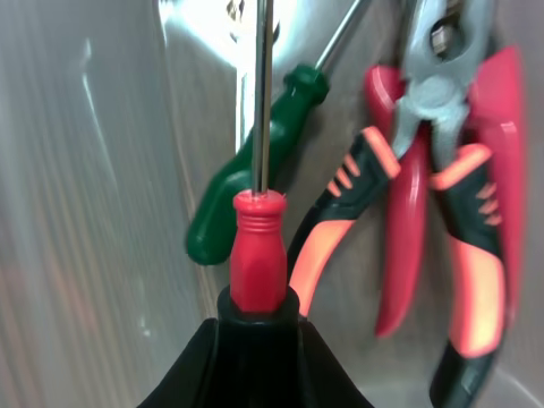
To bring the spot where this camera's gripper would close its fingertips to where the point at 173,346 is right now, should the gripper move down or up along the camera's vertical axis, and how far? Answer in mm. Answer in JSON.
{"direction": "down", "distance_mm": 25}

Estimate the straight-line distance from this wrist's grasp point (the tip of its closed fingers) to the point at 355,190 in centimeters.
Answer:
5.5

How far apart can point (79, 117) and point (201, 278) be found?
0.08 meters

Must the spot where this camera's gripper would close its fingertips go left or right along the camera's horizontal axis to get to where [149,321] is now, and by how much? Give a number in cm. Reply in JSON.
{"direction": "left", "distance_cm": 4.7}

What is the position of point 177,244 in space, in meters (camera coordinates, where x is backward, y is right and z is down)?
(-0.149, -0.039, 0.016)

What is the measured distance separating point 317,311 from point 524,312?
84mm

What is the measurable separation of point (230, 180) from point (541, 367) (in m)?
0.15

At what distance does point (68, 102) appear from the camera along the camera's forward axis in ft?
0.47

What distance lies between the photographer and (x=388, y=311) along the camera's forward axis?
0.14 meters

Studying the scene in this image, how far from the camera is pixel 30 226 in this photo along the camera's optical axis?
0.485ft

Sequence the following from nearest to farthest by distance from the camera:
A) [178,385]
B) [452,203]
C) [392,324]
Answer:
[178,385] → [452,203] → [392,324]

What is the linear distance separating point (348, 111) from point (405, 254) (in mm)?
58

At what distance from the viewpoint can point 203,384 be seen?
0.07 metres

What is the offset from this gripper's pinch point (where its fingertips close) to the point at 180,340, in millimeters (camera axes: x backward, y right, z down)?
(-58, -34, 23)

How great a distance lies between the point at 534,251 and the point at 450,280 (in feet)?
0.12

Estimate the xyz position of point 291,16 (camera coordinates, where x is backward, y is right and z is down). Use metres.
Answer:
(-0.142, 0.008, -0.073)

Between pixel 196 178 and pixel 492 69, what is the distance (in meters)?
0.11

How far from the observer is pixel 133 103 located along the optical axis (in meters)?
0.14

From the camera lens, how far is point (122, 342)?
0.15 metres

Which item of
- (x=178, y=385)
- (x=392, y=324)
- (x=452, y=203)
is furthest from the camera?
(x=392, y=324)

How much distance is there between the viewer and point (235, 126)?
0.14m

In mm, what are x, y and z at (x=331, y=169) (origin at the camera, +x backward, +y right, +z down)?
(-147, 23, -14)

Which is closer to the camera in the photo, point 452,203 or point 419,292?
point 452,203

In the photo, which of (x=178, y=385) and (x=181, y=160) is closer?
(x=178, y=385)

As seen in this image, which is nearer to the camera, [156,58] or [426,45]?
[426,45]

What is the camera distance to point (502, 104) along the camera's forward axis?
4.90 inches

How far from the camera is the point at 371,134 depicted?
0.388 feet
